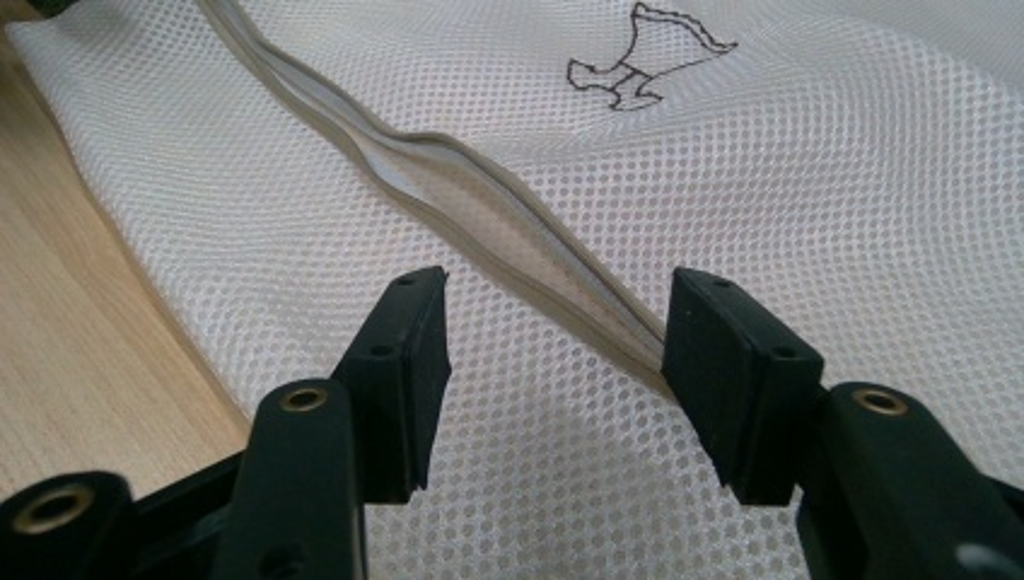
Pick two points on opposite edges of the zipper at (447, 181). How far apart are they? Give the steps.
Physical size: about 2.8 cm
Opposite edges: (419, 218), (473, 150)
Size in pixels = sqrt((473 - 419)^2 + (218 - 150)^2) = 87 px
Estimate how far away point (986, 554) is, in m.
0.047
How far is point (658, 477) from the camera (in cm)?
12.7
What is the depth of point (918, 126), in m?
0.178
